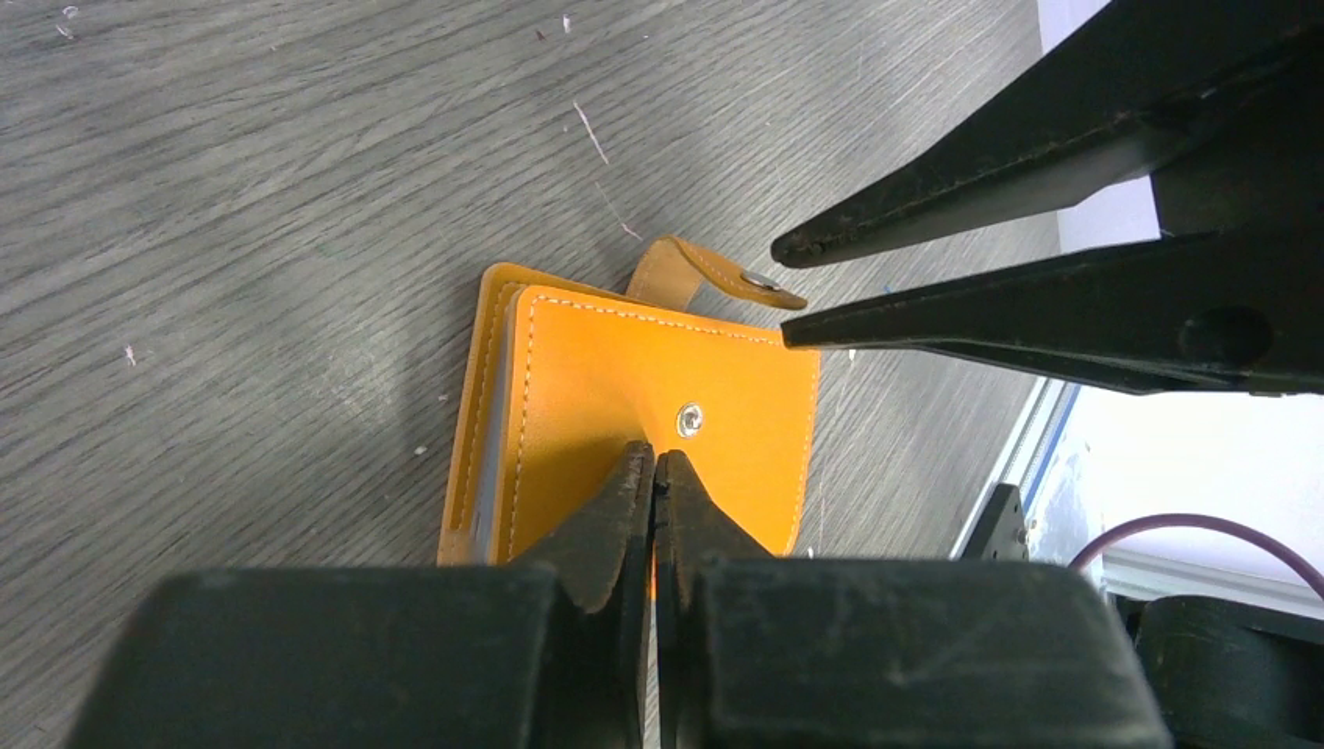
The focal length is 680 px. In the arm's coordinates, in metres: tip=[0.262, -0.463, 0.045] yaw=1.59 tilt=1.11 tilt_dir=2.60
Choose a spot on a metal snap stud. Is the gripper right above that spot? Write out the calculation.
Metal snap stud: pixel (692, 414)
Where the gripper would land: (576, 450)
Offset right in the image ≈ 0.016 m
Offset up in the image ≈ 0.009 m
Image right, in the arm's axes = (cos(yaw), sin(yaw)) = (cos(1.59), sin(1.59)) = (-0.019, 1.000)
Image up, in the arm's axes = (-sin(yaw), cos(yaw)) = (-1.000, -0.019)
Move = offset right · image right + offset up · image up = 0.016 · (-0.019, 1.000) + 0.009 · (-1.000, -0.019) = (-0.009, 0.016) m
Target = tip + move = (0.262, -0.463) + (-0.009, 0.016) = (0.253, -0.447) m
Length of the move = √((-0.009)² + 0.016²) = 0.018 m
Lined up (within 0.02 m)? 0.018 < 0.02, so yes
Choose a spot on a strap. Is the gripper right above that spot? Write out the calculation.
Strap: pixel (678, 264)
Where the gripper would land: (576, 450)
Offset right in the image ≈ 0.021 m
Offset up in the image ≈ 0.047 m
Image right, in the arm's axes = (cos(yaw), sin(yaw)) = (cos(1.59), sin(1.59)) = (-0.019, 1.000)
Image up, in the arm's axes = (-sin(yaw), cos(yaw)) = (-1.000, -0.019)
Move = offset right · image right + offset up · image up = 0.021 · (-0.019, 1.000) + 0.047 · (-1.000, -0.019) = (-0.047, 0.020) m
Target = tip + move = (0.262, -0.463) + (-0.047, 0.020) = (0.215, -0.443) m
Length of the move = √((-0.047)² + 0.020²) = 0.051 m
Lined up (within 0.02 m)? 0.051 ≥ 0.02, so no
